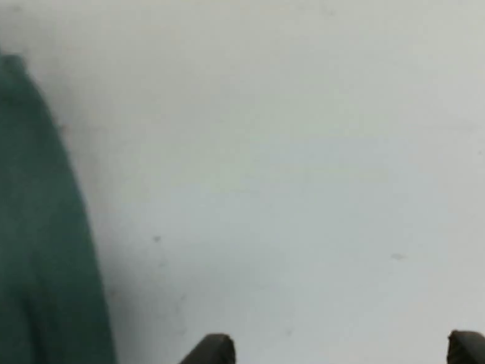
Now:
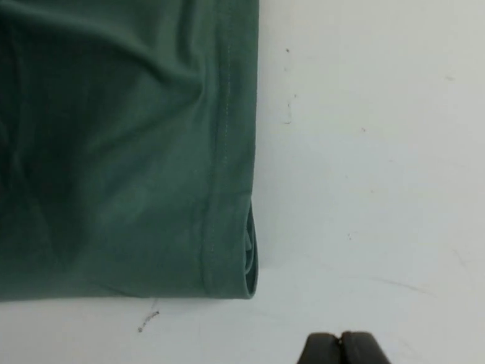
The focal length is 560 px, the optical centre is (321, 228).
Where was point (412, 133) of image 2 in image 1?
[367, 330]
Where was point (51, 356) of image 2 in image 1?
out of view
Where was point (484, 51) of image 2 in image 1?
[458, 208]
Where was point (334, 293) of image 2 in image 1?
out of view
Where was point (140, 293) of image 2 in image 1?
out of view
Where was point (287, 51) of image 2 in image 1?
[165, 233]
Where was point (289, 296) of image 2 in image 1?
out of view
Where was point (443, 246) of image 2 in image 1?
out of view
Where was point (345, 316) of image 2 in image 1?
out of view
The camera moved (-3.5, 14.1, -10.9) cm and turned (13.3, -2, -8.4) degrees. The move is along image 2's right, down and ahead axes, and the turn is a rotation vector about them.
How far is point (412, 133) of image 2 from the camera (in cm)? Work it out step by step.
Match in image 1: (367, 330)
Lens distortion: small
Corrected for the turn = (367, 330) rotated by (-13.3, 2, 8.4) degrees = (364, 481)
Disparity in y = 481 - 133 = 348 px
Pixels from centre = 481 - 228 = 253 px
Depth = (focal length * move down - pixels from centre * move ahead) / disparity = (560 * 14.1 - 253 * (-10.9)) / 348 = (7896 - (-2757.7)) / 348 = 10653.7 / 348 = 30.6 cm
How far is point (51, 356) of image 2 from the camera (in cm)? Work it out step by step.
Match in image 1: out of view, so can't triangulate
Depth ~ 33.7 cm
